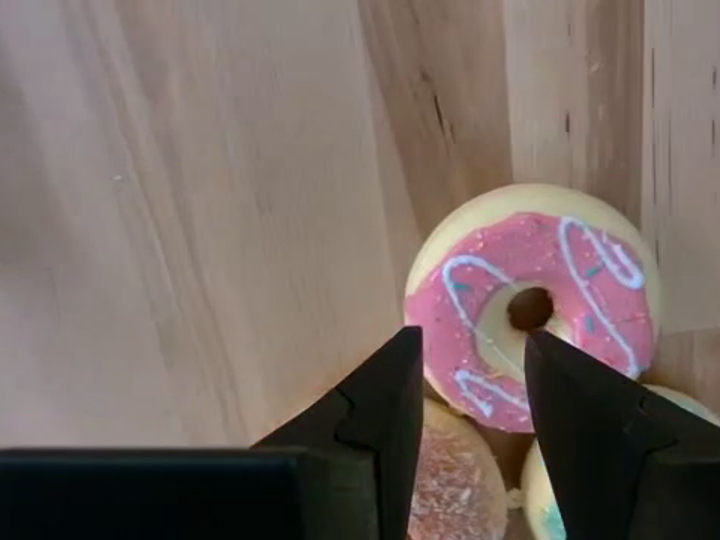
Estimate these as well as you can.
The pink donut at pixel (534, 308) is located 6.8 cm from the end effector's fingertips.
